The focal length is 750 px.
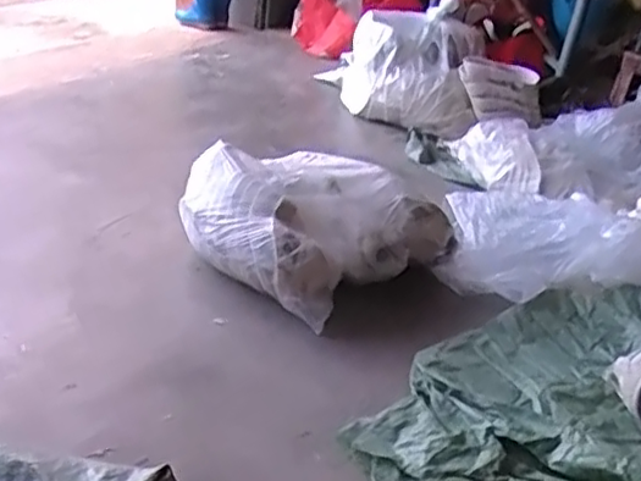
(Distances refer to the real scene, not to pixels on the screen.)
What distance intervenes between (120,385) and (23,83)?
1483 mm

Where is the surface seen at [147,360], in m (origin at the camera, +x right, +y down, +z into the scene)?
(-0.292, 0.202, 1.246)

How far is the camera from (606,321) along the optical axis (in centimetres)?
145.8

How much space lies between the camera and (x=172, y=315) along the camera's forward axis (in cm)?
136.4

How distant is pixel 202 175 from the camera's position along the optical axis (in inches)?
57.29

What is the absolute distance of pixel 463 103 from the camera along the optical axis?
2.34 m

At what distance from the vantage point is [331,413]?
1.16m

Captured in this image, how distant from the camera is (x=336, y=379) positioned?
1.25 m

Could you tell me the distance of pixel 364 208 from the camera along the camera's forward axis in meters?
1.54

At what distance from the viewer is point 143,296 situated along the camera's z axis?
1408 millimetres

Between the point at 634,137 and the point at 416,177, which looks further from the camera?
the point at 634,137

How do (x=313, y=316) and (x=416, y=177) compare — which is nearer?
(x=313, y=316)

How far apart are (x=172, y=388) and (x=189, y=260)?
0.36 meters

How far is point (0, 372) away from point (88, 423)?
173 mm

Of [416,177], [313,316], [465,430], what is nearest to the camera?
[465,430]

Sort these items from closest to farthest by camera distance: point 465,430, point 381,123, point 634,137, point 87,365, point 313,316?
point 465,430 → point 87,365 → point 313,316 → point 634,137 → point 381,123

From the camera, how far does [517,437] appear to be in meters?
1.12

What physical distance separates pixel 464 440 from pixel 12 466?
61.7 cm

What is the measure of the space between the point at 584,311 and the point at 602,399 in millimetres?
245

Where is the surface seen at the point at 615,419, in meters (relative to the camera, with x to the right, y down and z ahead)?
(0.479, 0.290, 1.230)

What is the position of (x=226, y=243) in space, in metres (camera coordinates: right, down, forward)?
(-0.173, 0.006, 1.367)

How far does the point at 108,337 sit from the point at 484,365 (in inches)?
25.83
